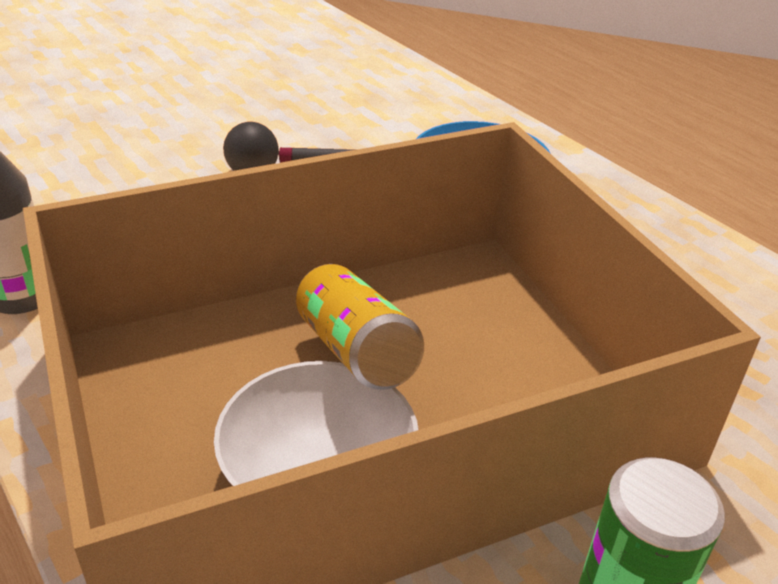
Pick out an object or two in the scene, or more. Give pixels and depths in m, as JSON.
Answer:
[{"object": "can", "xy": [361, 327], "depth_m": 0.531}]

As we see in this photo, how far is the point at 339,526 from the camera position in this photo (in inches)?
17.41

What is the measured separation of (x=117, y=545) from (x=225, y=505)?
0.168 ft

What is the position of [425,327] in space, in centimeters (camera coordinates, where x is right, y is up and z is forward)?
(3.0, -2.9, 67.7)

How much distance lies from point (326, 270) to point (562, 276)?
199mm

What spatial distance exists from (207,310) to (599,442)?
0.343m

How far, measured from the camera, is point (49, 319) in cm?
49.1

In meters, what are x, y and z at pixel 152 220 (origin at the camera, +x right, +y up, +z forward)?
(-0.178, 0.054, 0.622)

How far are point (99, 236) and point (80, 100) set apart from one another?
0.444m

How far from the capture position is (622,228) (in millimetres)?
592

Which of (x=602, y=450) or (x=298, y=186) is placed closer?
(x=602, y=450)

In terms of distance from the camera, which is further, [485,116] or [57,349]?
[485,116]

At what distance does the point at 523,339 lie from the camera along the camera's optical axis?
2.196 ft

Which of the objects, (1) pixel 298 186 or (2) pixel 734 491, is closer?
(2) pixel 734 491

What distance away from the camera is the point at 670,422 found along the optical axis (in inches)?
20.46

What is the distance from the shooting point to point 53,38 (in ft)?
3.701

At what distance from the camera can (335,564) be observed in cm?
46.3

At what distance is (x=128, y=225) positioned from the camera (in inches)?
24.27
